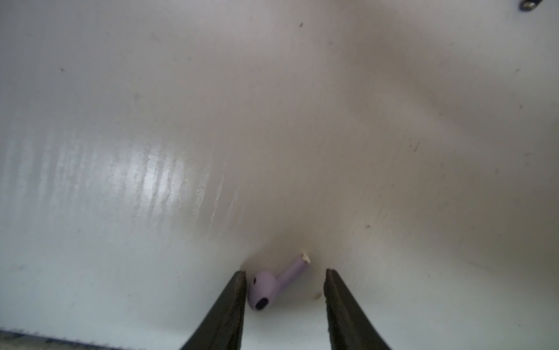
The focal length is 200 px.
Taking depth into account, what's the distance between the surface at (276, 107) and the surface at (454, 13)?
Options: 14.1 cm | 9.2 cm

9.2 cm

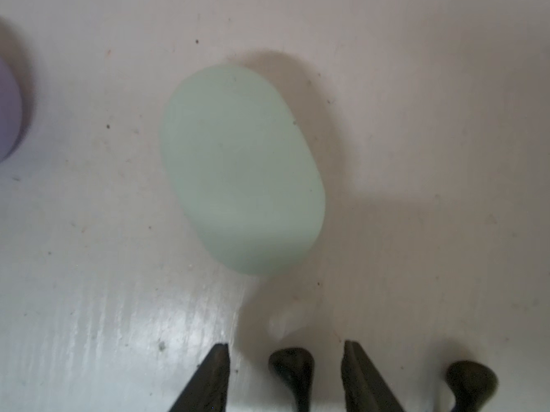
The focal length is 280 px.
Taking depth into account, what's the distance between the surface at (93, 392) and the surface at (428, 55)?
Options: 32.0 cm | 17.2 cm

17.2 cm

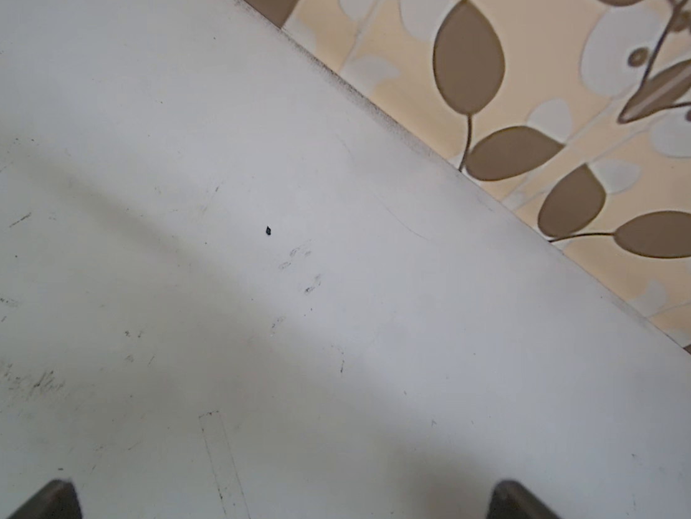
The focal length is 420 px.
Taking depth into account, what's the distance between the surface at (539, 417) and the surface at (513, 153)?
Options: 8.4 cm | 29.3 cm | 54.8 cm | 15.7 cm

29.3 cm

